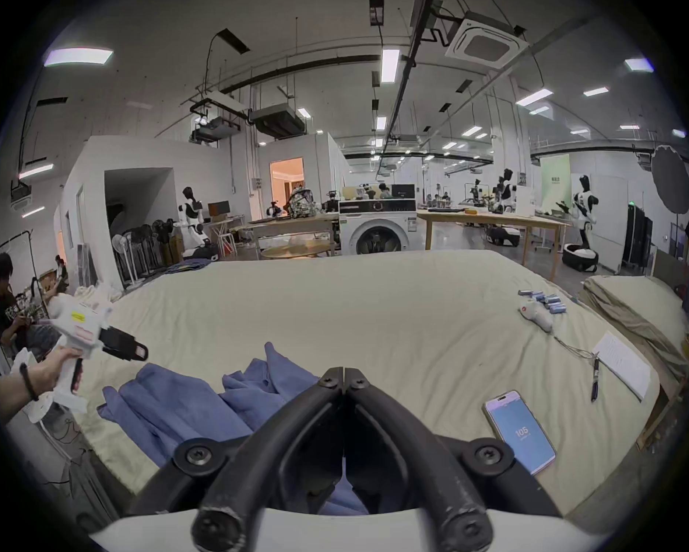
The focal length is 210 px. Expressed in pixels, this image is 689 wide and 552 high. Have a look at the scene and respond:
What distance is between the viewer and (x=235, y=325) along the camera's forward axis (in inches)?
20.17

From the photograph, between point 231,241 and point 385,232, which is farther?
point 231,241

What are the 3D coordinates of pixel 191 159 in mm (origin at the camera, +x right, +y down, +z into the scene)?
(-3993, -3065, 3949)

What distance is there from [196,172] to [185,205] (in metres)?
2.162

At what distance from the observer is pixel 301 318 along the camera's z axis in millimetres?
542

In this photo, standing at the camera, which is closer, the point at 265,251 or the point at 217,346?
the point at 217,346

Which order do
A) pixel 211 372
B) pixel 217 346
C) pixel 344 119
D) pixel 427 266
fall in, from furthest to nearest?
pixel 344 119, pixel 427 266, pixel 217 346, pixel 211 372

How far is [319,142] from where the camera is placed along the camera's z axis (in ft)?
18.310

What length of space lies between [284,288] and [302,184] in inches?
249.85

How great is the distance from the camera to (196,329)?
1.593 feet

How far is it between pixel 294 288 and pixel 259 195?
6.509 metres

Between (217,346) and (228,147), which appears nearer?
(217,346)

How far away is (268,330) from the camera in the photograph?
49.0cm

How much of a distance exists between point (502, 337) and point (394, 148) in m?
9.166

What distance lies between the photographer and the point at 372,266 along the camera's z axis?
0.911m

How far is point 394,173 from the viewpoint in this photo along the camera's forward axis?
7.482 m

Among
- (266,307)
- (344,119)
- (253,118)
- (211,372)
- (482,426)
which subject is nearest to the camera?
(482,426)

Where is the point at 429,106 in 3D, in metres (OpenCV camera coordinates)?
(3.671, -7.263, 6.567)

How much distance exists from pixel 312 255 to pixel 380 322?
145.9cm

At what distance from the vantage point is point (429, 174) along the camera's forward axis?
7108 mm

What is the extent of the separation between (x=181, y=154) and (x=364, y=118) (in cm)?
725.1

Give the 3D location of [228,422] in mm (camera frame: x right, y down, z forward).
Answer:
(-183, 231, 245)

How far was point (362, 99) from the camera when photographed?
6.476 metres
